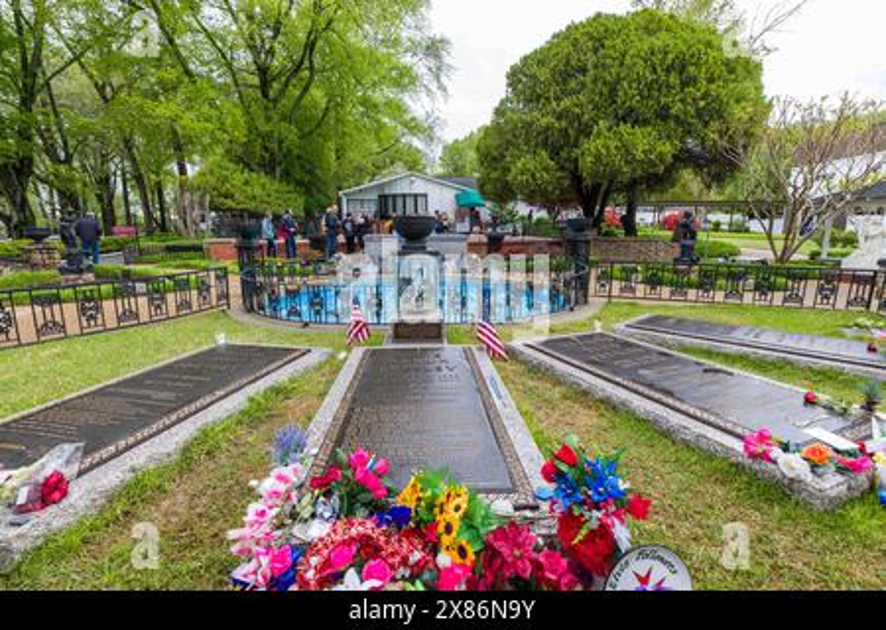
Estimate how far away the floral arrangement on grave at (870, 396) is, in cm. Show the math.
Edge pixels: (873, 379), (871, 412)
Real span ≈ 31.1 cm
Span in pixels = √((873 − 871)² + (412 − 379)²) = 33 px
Focal length ≈ 440 px
Distance from the camera = focal length × real span / span in pixels = 440 × 31.1 / 33 = 414.7 cm
